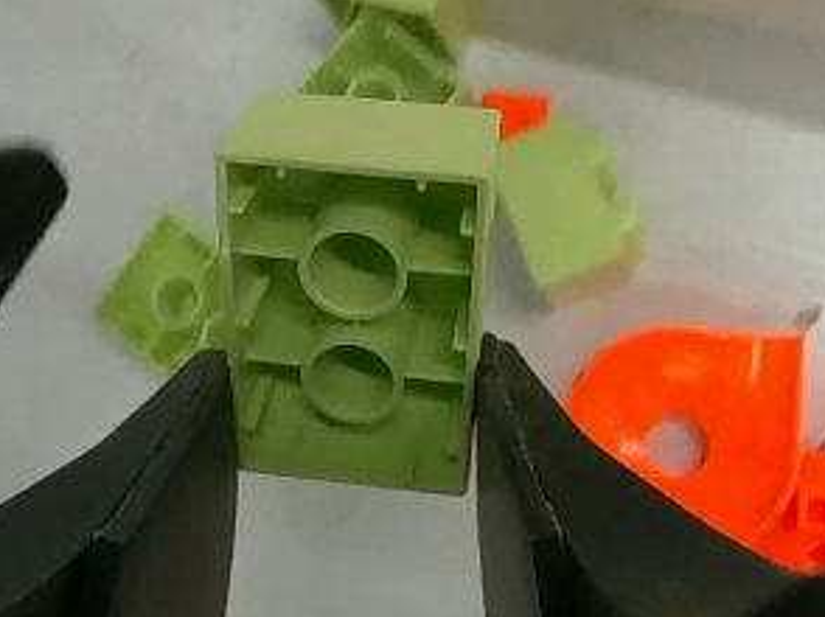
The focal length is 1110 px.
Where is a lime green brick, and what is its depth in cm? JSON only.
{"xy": [352, 197], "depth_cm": 13.0}
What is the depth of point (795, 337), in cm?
21.8
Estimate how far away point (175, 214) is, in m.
0.254
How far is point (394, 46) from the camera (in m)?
0.247
